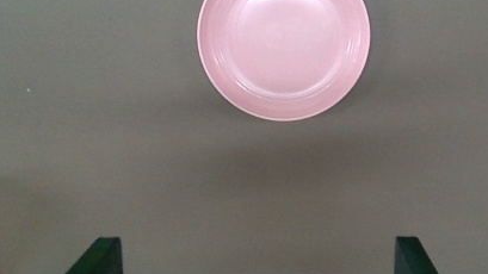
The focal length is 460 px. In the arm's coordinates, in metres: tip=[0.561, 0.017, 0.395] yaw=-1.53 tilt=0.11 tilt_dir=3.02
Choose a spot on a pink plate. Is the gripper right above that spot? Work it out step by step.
Pink plate: at (283, 25)
Going straight down, the gripper lands at: (285, 61)
Gap right in the picture ≈ -0.002 m
Gap up in the picture ≈ 0.043 m
Picture right, in the arm's axes = (cos(yaw), sin(yaw)) = (cos(-1.53), sin(-1.53)) = (0.041, -0.999)
Picture up, in the arm's axes = (-sin(yaw), cos(yaw)) = (0.999, 0.041)
Move = gap right * picture right + gap up * picture up = -0.002 * (0.041, -0.999) + 0.043 * (0.999, 0.041) = (0.043, 0.004) m
Goal = tip + move = (0.561, 0.017) + (0.043, 0.004) = (0.604, 0.021) m
Distance to move = sqrt(0.043^2 + 0.004^2) = 0.043 m
Lined up (within 0.02 m)? 0.043 >= 0.02, so no
